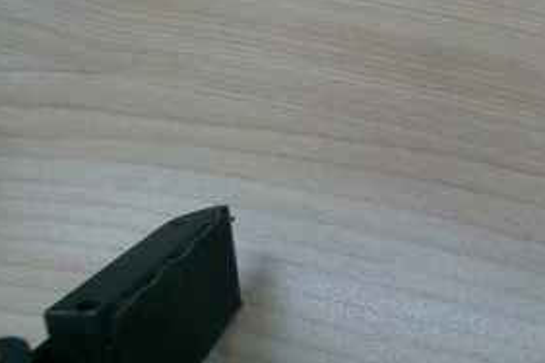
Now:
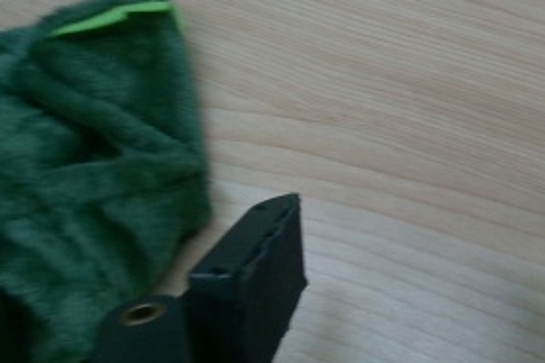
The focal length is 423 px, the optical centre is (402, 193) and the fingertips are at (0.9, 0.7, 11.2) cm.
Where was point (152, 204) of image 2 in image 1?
out of view
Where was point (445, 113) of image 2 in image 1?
[258, 45]
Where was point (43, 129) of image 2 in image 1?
out of view
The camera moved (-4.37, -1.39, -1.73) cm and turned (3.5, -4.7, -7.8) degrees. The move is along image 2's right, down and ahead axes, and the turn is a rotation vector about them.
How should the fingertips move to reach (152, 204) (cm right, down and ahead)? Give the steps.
Match in image 1: out of view, so can't triangulate
Estimated depth ~ 12.4 cm
Right of the camera = (x - centre x) * depth / focal length = (152 - 402) * 12.4 / 423 = -7.3 cm
Down from the camera = (y - centre y) * depth / focal length = (204 - 193) * 12.4 / 423 = 0.3 cm
From the fingertips = (right, down, depth) - fingertips = (-7.3, 0.3, 12.4) - (0.9, 0.7, 11.2) = (-8.2, -0.4, 1.2) cm
Between the fingers? no
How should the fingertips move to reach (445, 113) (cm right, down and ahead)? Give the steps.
Match in image 1: (258, 45)
Lens distortion: small
With the camera's turn undone = (258, 45) rotated by (-3.5, 4.7, 7.8) degrees = (317, 61)
Shift in x = 317 - 445 = -128 px
Pixels from centre = 317 - 402 = -85 px
Depth = (focal length * move right - pixels from centre * move ahead) / shift = (423 * (-4.37) - (-85) * (-1.73)) / (-128) = (-1848.51 - 147.05) / (-128) = -1995.56 / (-128) = 15.6 cm
Right of the camera = (x - centre x) * depth / focal length = (445 - 402) * 15.6 / 423 = 1.6 cm
Down from the camera = (y - centre y) * depth / focal length = (113 - 193) * 15.6 / 423 = -3.0 cm
From the fingertips = (right, down, depth) - fingertips = (1.6, -3.0, 15.6) - (0.9, 0.7, 11.2) = (0.7, -3.7, 4.4) cm
Between the fingers? no
